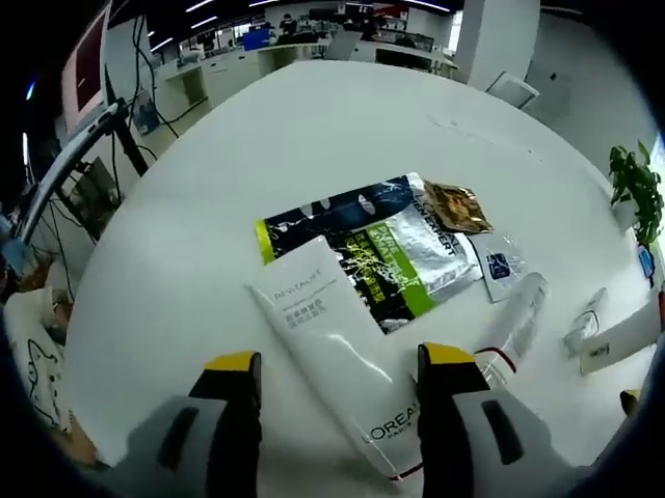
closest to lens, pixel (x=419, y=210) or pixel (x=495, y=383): pixel (x=495, y=383)
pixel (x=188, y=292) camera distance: 14.2cm
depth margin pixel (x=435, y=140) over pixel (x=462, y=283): 11.6cm
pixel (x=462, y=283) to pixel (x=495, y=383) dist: 8.1cm
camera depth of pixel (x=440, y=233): 16.7cm
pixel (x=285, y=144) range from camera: 24.6cm
